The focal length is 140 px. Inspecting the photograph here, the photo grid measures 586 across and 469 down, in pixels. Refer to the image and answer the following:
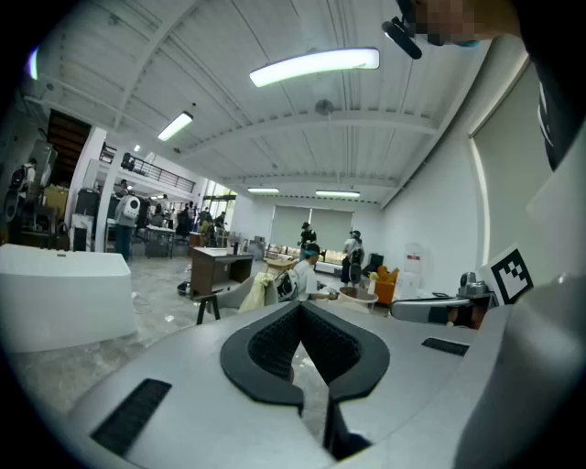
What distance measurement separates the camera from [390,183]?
2835 millimetres

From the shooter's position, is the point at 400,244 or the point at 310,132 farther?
the point at 400,244

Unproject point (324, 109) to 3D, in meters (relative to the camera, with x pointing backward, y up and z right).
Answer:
(-1.214, 1.380, 0.301)

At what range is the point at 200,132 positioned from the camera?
6.757ft

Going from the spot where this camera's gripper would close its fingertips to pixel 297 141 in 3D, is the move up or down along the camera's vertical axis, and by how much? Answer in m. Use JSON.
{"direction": "up", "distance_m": 1.772}

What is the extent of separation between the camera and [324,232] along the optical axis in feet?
16.922

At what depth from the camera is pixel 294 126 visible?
1.705m

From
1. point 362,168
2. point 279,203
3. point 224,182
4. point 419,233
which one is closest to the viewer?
point 419,233

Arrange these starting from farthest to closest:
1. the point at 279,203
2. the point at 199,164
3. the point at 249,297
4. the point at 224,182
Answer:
1. the point at 279,203
2. the point at 224,182
3. the point at 199,164
4. the point at 249,297

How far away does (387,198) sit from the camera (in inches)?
144.03

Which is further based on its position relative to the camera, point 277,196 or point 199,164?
point 277,196

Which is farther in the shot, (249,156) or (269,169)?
(269,169)

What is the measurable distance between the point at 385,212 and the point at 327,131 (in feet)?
11.703

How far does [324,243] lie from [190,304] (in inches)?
175.32

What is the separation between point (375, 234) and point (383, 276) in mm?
1989

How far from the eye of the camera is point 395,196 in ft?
11.249

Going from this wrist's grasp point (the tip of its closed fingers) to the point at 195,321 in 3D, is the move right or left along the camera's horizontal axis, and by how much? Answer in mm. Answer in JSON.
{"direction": "left", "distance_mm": 1157}

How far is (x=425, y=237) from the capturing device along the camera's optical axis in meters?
1.753

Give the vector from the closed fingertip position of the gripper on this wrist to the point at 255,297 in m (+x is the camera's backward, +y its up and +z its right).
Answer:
(-0.752, -0.367, -0.283)

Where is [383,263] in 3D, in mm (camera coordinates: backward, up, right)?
(-3847, -893, 2644)

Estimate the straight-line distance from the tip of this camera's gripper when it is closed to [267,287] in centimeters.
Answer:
88.0

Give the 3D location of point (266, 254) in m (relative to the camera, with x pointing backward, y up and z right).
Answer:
(-5.547, -0.807, -1.231)

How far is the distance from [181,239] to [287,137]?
4.400 meters

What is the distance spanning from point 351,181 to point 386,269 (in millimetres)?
2523

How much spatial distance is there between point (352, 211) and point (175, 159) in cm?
575.4

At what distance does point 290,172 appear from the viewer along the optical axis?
3.586 meters

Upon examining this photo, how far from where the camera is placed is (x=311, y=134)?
80.68 inches
